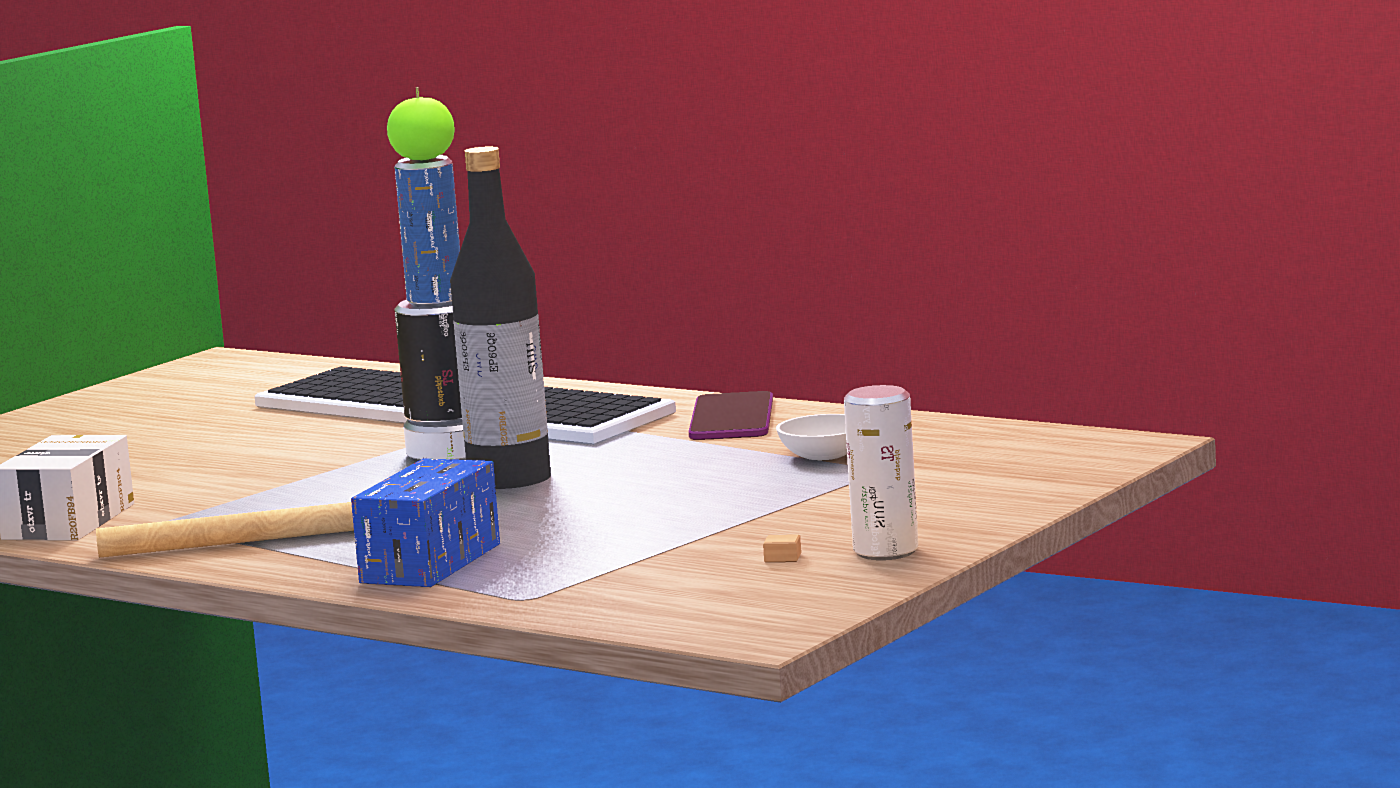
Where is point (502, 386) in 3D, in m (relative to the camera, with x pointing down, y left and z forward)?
(-0.007, 0.175, 2.955)

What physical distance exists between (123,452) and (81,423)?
14.66 inches

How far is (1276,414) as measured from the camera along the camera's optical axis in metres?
5.068

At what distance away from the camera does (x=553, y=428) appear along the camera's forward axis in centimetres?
313.5

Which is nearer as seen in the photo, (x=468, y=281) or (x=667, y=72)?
(x=468, y=281)

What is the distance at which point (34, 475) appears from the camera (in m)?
2.904

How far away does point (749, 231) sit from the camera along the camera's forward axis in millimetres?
5497

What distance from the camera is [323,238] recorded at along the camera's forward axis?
19.630 feet

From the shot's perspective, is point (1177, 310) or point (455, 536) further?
point (1177, 310)

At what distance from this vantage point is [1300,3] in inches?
192.73

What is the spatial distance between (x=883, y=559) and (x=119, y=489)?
741 millimetres

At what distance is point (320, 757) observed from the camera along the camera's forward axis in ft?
15.471

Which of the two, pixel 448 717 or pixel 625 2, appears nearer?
pixel 448 717

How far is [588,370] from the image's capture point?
225.90 inches

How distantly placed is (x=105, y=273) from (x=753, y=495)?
3.123ft

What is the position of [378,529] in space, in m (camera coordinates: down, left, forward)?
(0.110, 0.260, 2.690)

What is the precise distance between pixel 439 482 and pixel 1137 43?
2560mm
